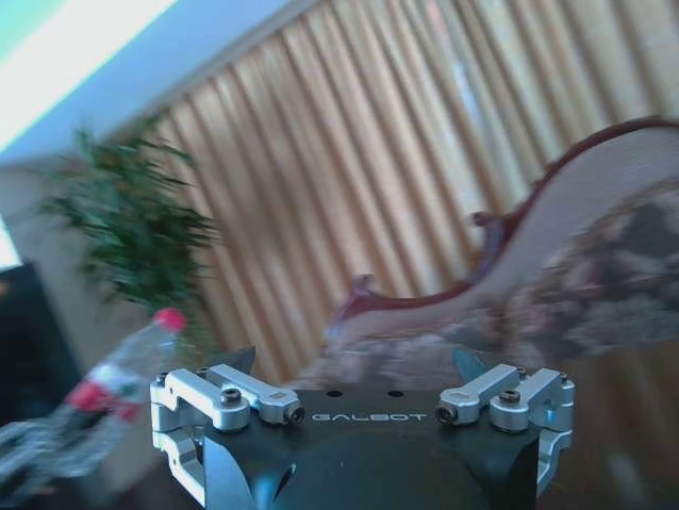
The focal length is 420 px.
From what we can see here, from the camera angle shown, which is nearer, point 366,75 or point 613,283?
point 613,283

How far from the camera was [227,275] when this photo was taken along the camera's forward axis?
278.8 cm

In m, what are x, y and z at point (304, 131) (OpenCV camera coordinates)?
(-0.203, -0.726, 2.450)

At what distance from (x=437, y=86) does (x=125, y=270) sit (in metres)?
1.833

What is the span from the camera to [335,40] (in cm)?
229.8

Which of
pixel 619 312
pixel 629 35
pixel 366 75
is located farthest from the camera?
pixel 366 75

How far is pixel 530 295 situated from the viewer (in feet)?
4.597

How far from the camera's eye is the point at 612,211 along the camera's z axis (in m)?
1.307

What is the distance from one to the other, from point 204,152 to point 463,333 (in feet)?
6.616

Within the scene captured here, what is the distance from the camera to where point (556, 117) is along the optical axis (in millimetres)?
2026

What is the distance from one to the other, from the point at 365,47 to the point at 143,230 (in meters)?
1.493

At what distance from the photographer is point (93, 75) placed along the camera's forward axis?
1.960m

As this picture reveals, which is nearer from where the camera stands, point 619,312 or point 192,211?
point 619,312

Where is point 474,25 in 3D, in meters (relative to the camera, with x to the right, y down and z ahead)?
(0.667, -1.141, 2.065)

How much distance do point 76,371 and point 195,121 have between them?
5.370 ft

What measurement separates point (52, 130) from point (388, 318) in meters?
2.113

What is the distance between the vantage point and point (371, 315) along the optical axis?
1.866 meters

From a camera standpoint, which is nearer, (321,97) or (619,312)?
(619,312)

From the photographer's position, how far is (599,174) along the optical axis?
146.9cm

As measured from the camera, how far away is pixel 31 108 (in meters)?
2.072

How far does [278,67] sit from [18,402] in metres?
2.264

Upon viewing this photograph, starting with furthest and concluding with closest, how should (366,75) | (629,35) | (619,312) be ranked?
(366,75) → (629,35) → (619,312)

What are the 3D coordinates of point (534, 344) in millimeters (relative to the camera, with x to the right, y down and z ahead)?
(640, 293, 1363)
